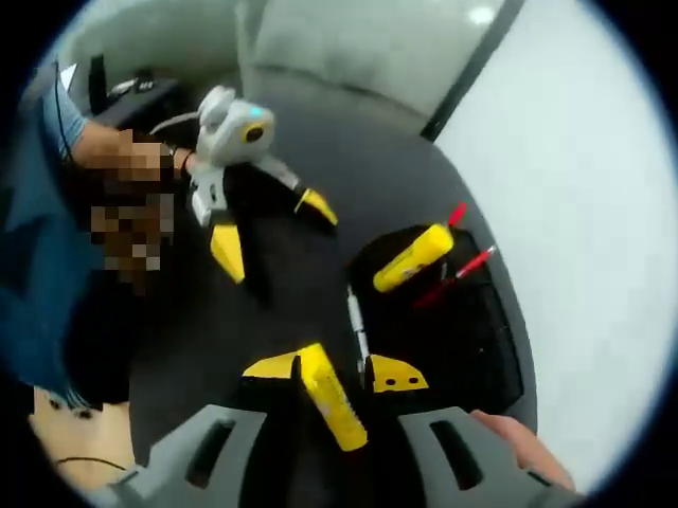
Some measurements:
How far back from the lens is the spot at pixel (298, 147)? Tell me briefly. Looks like 0.393 meters.
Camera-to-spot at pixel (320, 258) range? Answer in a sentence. It's about 0.273 meters away.
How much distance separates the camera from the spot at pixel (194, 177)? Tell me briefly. About 0.181 meters.
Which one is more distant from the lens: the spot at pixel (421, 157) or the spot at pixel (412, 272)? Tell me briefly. Probably the spot at pixel (421, 157).
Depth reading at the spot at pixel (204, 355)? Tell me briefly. Somewhere near 0.166 meters.
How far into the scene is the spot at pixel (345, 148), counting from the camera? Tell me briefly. 0.450 meters from the camera.
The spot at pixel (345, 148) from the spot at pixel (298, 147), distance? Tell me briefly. Around 0.112 meters, point to point.
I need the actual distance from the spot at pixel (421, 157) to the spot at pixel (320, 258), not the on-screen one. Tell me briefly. Somewhere around 0.506 meters.
